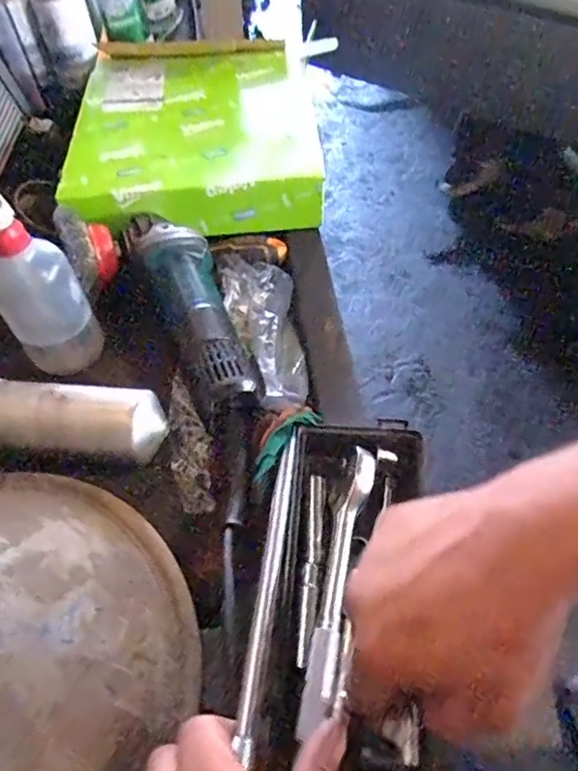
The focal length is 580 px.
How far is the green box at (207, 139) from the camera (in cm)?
68.7
